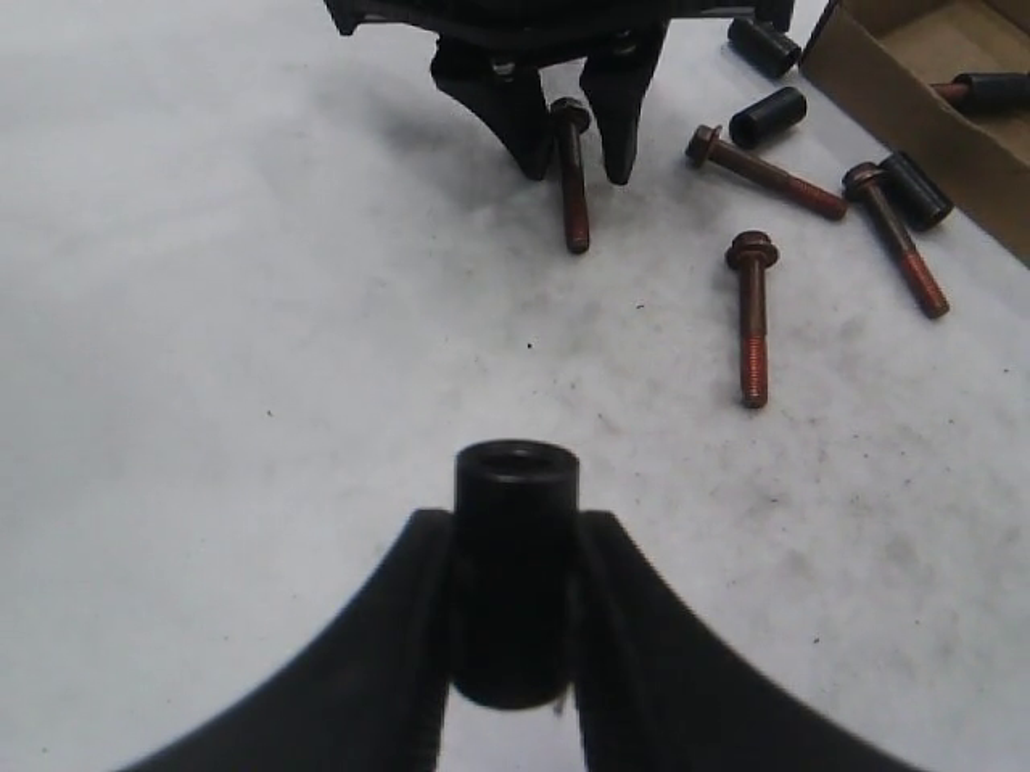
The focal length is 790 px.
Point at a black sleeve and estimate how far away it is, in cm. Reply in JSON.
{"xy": [515, 563], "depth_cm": 10.5}
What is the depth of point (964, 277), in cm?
34.7
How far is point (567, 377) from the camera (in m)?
0.293
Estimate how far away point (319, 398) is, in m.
0.274
